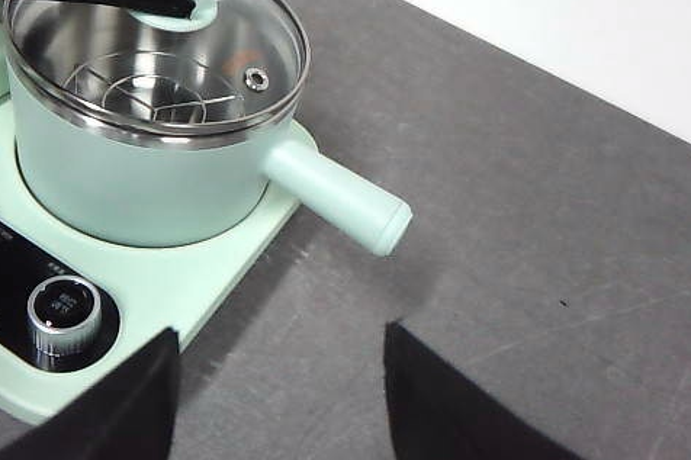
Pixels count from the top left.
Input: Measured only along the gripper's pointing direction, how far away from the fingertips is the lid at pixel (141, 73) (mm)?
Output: About 296mm.
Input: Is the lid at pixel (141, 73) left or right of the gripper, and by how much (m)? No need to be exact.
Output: 0.09m left.
